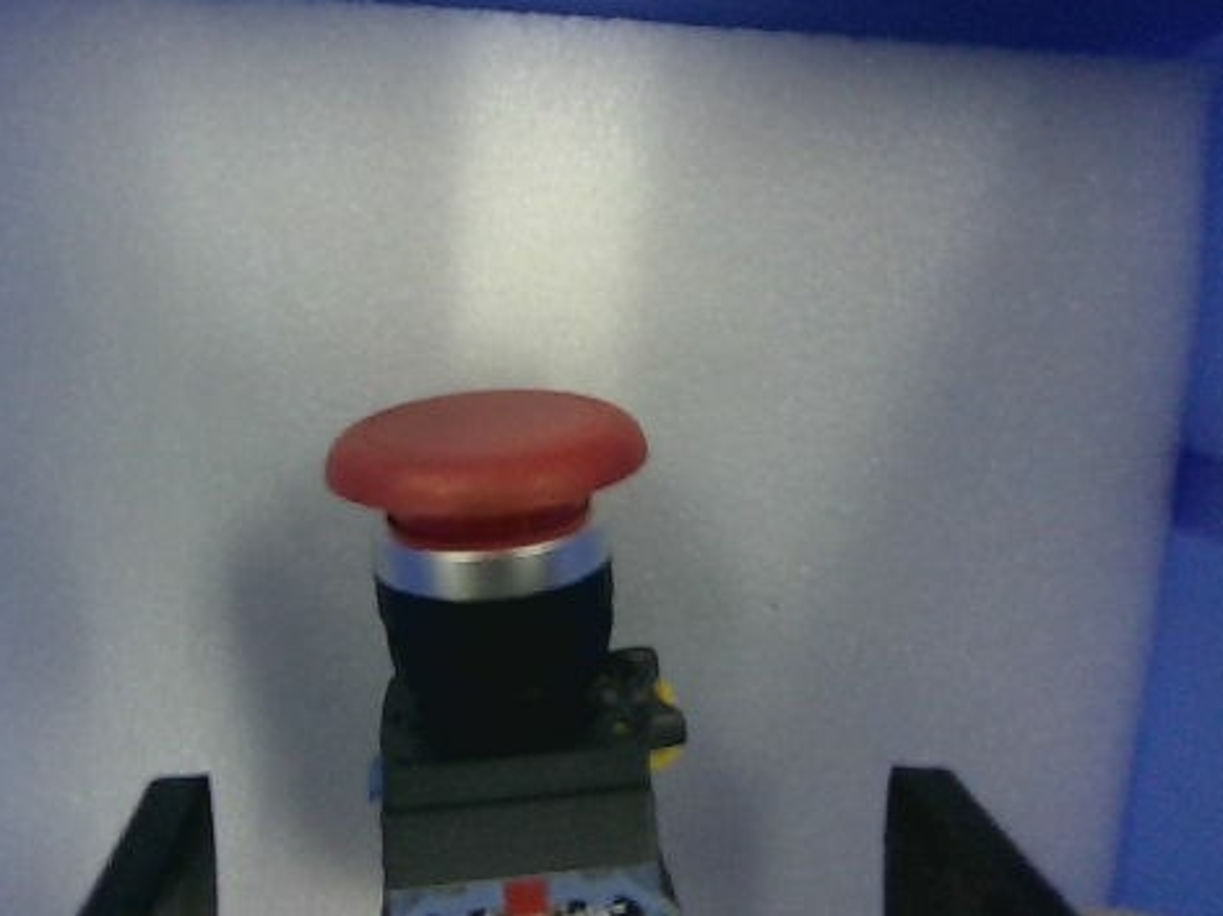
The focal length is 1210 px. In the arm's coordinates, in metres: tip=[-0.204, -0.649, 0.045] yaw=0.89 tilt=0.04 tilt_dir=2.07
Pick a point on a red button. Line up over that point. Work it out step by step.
Red button: at (469, 467)
Where the gripper would land: (544, 810)
Gap right in the picture ~ -0.008 m
Gap up in the picture ~ 0.049 m
Picture right, in the arm's axes = (cos(yaw), sin(yaw)) = (cos(0.89), sin(0.89)) = (0.629, 0.777)
Picture up, in the arm's axes = (-sin(yaw), cos(yaw)) = (-0.777, 0.629)
Move = gap right * picture right + gap up * picture up = -0.008 * (0.629, 0.777) + 0.049 * (-0.777, 0.629) = (-0.043, 0.025) m
New position = tip + move = (-0.204, -0.649) + (-0.043, 0.025) = (-0.247, -0.624) m
Distance to move = sqrt((-0.043)**2 + 0.025**2) = 0.050 m
Lined up to begin with (within 0.02 m)? 0.050 >= 0.02, so no
